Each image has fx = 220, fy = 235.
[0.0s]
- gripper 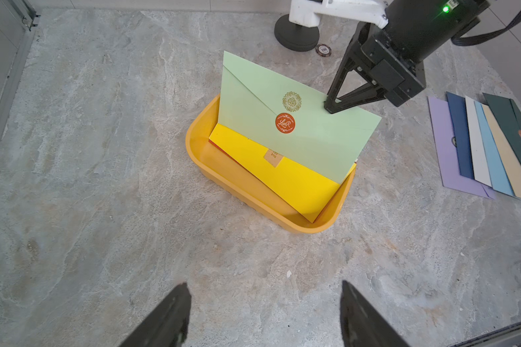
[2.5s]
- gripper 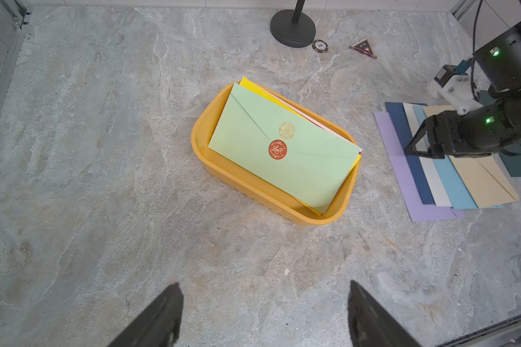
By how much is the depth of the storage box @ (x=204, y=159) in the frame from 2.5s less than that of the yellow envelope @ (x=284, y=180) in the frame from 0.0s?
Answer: 4.7 centimetres
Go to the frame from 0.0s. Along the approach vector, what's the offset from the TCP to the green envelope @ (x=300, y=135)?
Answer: about 24.4 centimetres
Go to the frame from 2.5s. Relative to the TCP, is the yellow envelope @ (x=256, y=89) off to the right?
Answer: no
